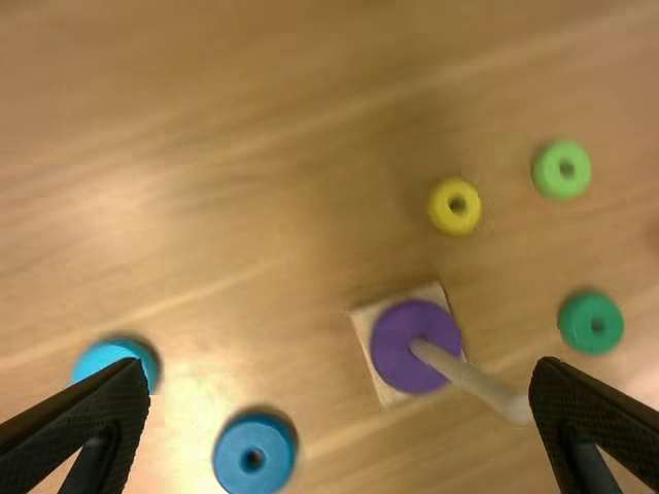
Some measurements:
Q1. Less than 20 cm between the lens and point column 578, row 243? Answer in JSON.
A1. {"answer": false}

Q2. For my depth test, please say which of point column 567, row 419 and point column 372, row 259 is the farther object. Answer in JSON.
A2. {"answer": "point column 372, row 259"}

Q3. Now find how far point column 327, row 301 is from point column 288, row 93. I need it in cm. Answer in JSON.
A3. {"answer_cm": 19.4}

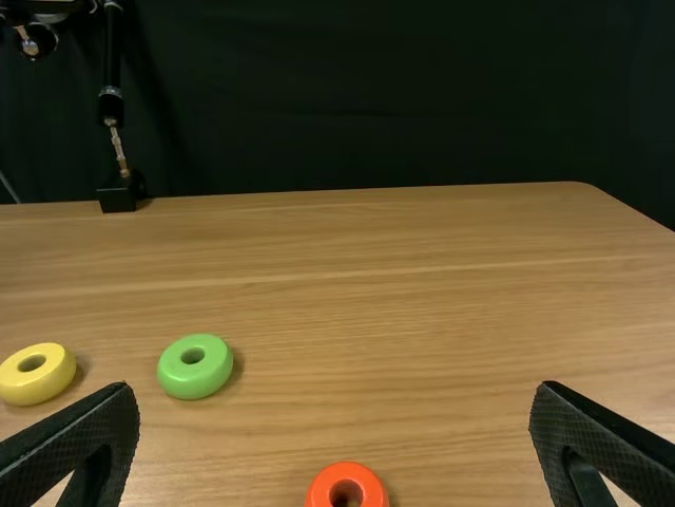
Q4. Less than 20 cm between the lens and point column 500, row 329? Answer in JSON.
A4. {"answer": false}

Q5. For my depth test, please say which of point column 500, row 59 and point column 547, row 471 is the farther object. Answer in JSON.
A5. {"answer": "point column 500, row 59"}

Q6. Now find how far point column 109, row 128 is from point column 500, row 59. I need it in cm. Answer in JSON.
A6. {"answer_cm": 58.0}

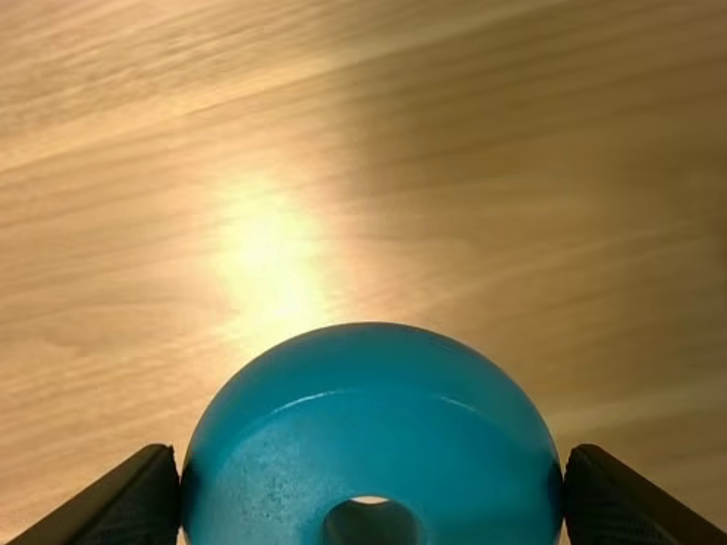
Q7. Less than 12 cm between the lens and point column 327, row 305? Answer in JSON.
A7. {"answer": false}

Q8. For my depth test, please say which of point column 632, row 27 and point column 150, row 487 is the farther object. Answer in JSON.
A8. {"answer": "point column 632, row 27"}

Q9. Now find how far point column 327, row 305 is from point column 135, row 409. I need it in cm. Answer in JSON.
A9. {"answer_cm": 9.7}

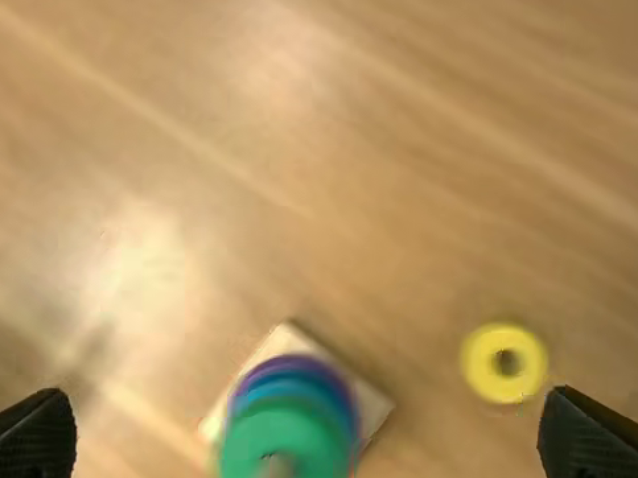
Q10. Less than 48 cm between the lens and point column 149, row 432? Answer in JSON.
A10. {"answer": true}

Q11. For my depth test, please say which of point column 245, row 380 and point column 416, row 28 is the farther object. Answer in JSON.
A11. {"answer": "point column 416, row 28"}

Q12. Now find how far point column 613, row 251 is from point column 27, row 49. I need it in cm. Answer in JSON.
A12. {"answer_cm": 41.3}

